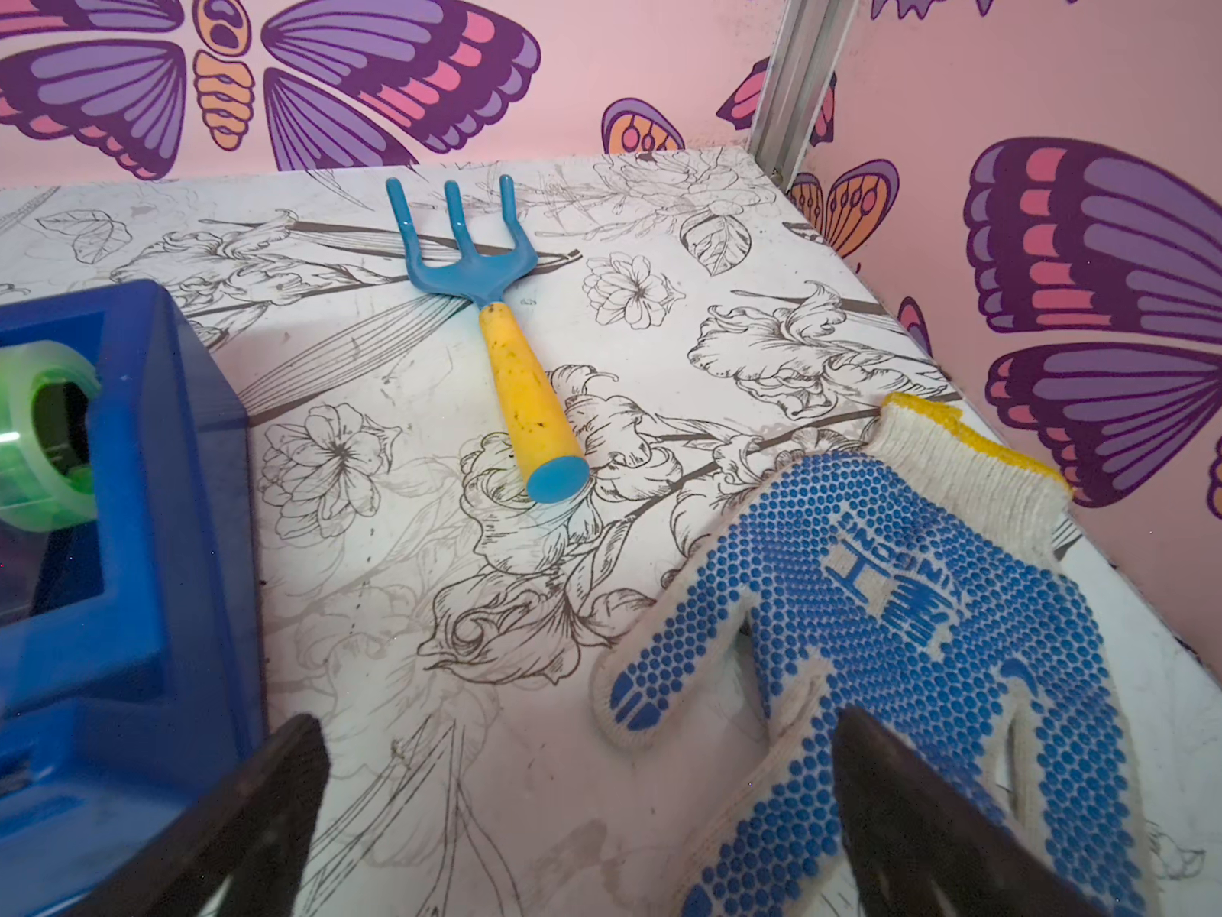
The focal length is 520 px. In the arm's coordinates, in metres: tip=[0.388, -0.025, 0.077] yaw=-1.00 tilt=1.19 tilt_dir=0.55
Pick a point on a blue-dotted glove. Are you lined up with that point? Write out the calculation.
Blue-dotted glove: pixel (929, 633)
Going straight down, the gripper lands at: (570, 812)
Error right in the image ≈ 0.121 m
Error up in the image ≈ 0.047 m
Image right, in the arm's axes = (cos(yaw), sin(yaw)) = (cos(-1.00), sin(-1.00)) = (0.540, -0.841)
Image up, in the arm's axes = (-sin(yaw), cos(yaw)) = (0.841, 0.540)
Move = error right · image right + error up · image up = 0.121 · (0.540, -0.841) + 0.047 · (0.841, 0.540) = (0.105, -0.076) m
New position = tip + move = (0.388, -0.025) + (0.105, -0.076) = (0.493, -0.101) m
Length of the move = √(0.105² + (-0.076)²) = 0.130 m
Lined up (within 0.02 m)? 0.130 ≥ 0.02, so no
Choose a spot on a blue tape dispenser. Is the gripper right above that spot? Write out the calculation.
Blue tape dispenser: pixel (69, 507)
Going straight down, the gripper lands at: (570, 812)
Error right in the image ≈ -0.131 m
Error up in the image ≈ 0.051 m
Image right, in the arm's axes = (cos(yaw), sin(yaw)) = (cos(-1.00), sin(-1.00)) = (0.540, -0.841)
Image up, in the arm's axes = (-sin(yaw), cos(yaw)) = (0.841, 0.540)
Move = error right · image right + error up · image up = -0.131 · (0.540, -0.841) + 0.051 · (0.841, 0.540) = (-0.028, 0.138) m
New position = tip + move = (0.388, -0.025) + (-0.028, 0.138) = (0.360, 0.113) m
Length of the move = √((-0.028)² + 0.138²) = 0.141 m
Lined up (within 0.02 m)? 0.141 ≥ 0.02, so no
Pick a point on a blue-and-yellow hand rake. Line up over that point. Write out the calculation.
Blue-and-yellow hand rake: pixel (505, 348)
Going straight down, the gripper lands at: (570, 812)
Error right in the image ≈ -0.032 m
Error up in the image ≈ 0.157 m
Image right, in the arm's axes = (cos(yaw), sin(yaw)) = (cos(-1.00), sin(-1.00)) = (0.540, -0.841)
Image up, in the arm's axes = (-sin(yaw), cos(yaw)) = (0.841, 0.540)
Move = error right · image right + error up · image up = -0.032 · (0.540, -0.841) + 0.157 · (0.841, 0.540) = (0.115, 0.112) m
New position = tip + move = (0.388, -0.025) + (0.115, 0.112) = (0.503, 0.087) m
Length of the move = √(0.115² + 0.112²) = 0.161 m
Lined up before the move (within 0.02 m)? 0.161 ≥ 0.02, so no
